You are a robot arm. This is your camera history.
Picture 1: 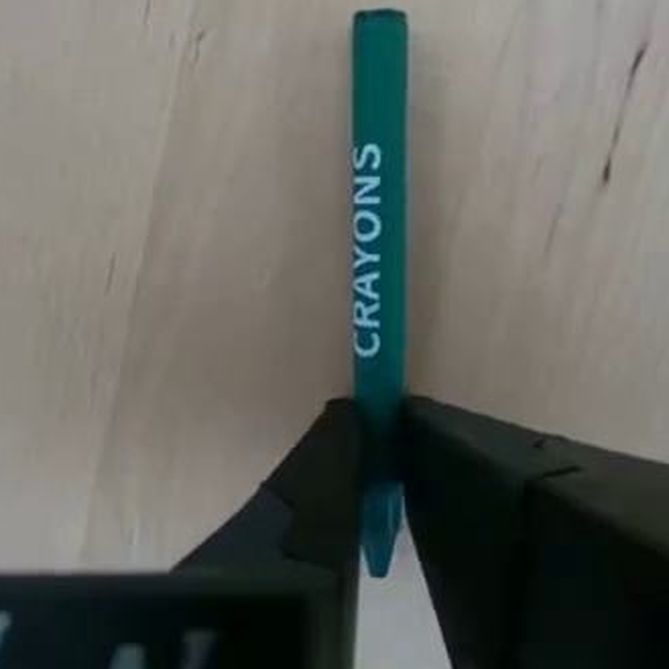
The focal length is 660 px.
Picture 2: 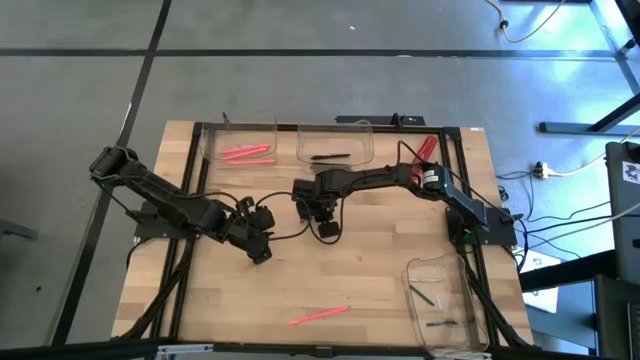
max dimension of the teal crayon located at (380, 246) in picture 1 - 82 mm.
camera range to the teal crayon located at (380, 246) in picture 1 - 87 mm.
